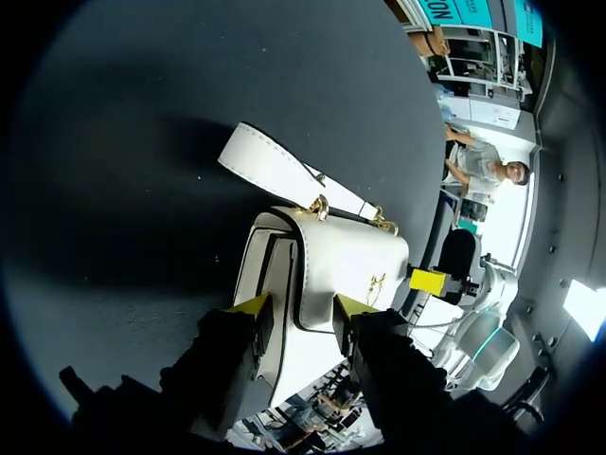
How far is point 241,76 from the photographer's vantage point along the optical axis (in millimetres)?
90

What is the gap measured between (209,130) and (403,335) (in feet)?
0.45

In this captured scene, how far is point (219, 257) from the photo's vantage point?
0.12m

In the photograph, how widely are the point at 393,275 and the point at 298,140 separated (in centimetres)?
16.7

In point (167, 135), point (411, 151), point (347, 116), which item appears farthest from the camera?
point (411, 151)

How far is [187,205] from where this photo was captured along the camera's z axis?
3.75 inches

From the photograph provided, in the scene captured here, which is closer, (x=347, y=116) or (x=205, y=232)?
(x=205, y=232)

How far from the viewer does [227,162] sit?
76 millimetres

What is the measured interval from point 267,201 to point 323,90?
3.96 inches

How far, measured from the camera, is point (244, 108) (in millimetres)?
100

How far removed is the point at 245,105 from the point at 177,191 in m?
0.06

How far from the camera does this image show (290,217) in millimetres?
105

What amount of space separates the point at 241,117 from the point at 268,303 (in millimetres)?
105

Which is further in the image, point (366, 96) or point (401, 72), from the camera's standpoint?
point (401, 72)

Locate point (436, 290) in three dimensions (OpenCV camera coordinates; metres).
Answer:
(0.149, 0.072, 0.178)

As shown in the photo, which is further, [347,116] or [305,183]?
[347,116]

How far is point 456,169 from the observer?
121.6cm

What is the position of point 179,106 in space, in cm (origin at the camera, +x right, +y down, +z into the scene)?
(-6.3, -6.1, 7.5)

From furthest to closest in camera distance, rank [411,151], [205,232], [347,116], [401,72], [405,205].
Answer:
[405,205] > [411,151] > [401,72] > [347,116] > [205,232]

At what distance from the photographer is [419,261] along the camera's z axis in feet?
1.98

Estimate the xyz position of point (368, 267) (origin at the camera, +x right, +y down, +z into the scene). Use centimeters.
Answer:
(5.3, 3.3, 15.2)

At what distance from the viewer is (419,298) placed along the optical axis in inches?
40.98

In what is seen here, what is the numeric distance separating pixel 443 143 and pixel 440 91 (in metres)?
3.45
